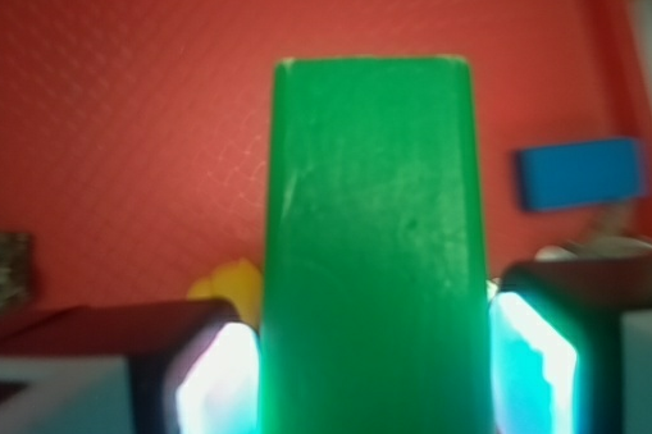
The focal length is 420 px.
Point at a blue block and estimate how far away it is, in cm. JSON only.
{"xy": [586, 172], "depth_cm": 19.8}
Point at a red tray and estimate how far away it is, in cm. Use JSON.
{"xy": [141, 18], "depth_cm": 18.9}
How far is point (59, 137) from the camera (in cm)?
18.0
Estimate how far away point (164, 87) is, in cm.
18.9
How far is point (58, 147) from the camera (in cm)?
18.0
